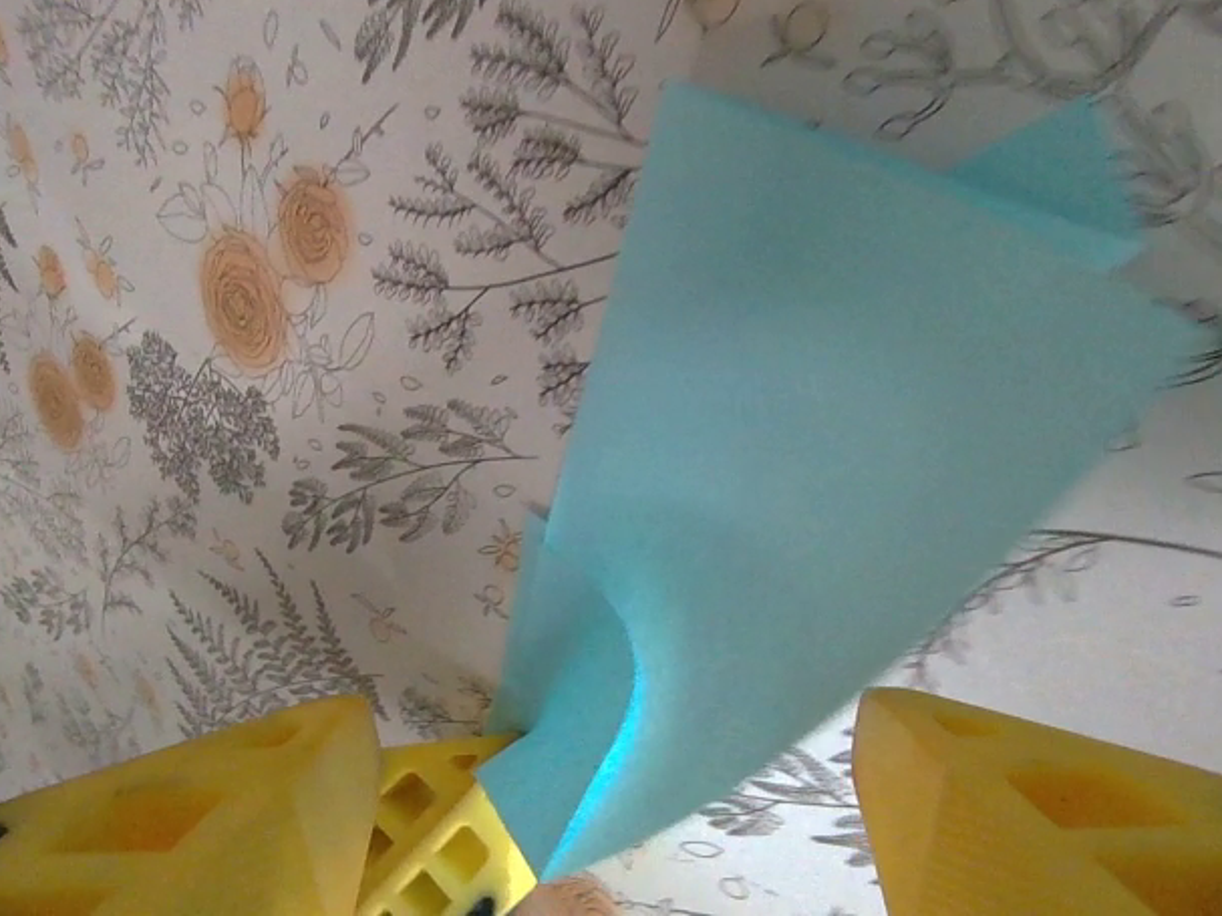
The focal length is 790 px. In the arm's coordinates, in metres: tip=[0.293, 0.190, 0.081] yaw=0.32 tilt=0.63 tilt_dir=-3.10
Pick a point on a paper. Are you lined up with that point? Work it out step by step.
Paper: at (844, 453)
Where the gripper would land if lowered vertically: (818, 539)
Offset right in the picture ≈ 0.003 m
Offset up in the picture ≈ 0.017 m
Picture right, in the arm's axes = (cos(yaw), sin(yaw)) = (cos(0.32), sin(0.32)) = (0.949, 0.315)
Picture up, in the arm's axes = (-sin(yaw), cos(yaw)) = (-0.315, 0.949)
Move = offset right × picture right + offset up × picture up = 0.003 × (0.949, 0.315) + 0.017 × (-0.315, 0.949) = (-0.003, 0.017) m
New position = tip + move = (0.293, 0.190) + (-0.003, 0.017) = (0.290, 0.207) m
Distance to move = √((-0.003)² + 0.017²) = 0.017 m
Lined up (within 0.02 m)? 0.017 < 0.02, so yes
